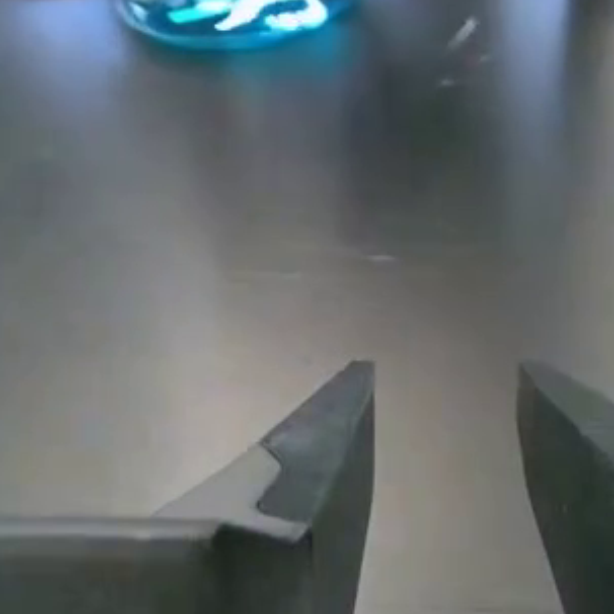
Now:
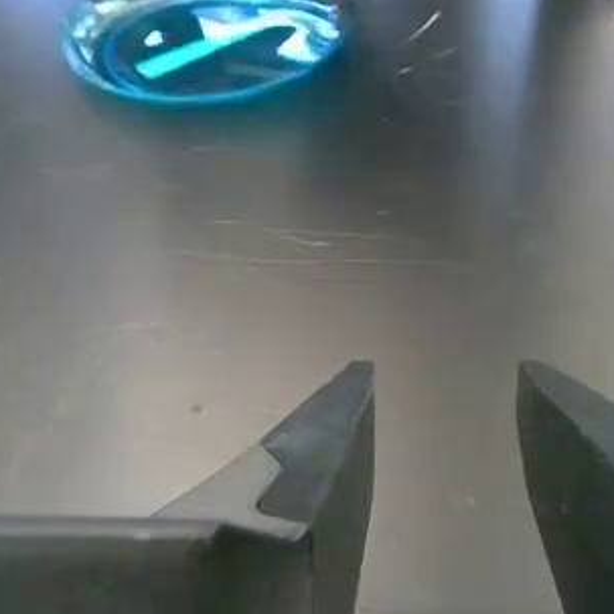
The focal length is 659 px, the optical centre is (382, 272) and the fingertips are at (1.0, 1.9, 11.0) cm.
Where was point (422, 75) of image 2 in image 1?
[461, 86]
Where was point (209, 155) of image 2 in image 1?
[259, 163]
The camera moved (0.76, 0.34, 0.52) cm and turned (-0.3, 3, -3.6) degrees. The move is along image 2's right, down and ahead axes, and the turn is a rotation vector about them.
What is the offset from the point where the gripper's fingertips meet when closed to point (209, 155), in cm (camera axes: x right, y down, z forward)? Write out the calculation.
In image 1: (259, 163)
Lens distortion: small
Without the rotation = (259, 163) rotated by (0.3, -3, 3.6) degrees = (230, 150)
Disparity in x = 230 − 209 = 21 px
Pixels from centre = 230 − 382 = -152 px
Depth = (focal length × move right − pixels from centre × move ahead) / disparity = (659 × 0.76 − (-152) × 0.52) / 21 = (500.84 − (-79.04)) / 21 = 579.88 / 21 = 27.6 cm
Right of the camera = (x − centre x) × depth / focal length = (209 − 382) × 27.6 / 659 = -7.2 cm
Down from the camera = (y − centre y) × depth / focal length = (155 − 272) × 27.6 / 659 = -4.9 cm
From the fingertips = (right, down, depth) − fingertips = (-7.2, -4.9, 27.6) − (1.0, 1.9, 11.0) = (-8.2, -6.8, 16.6) cm
If I closed now, would that point be between the fingertips? no
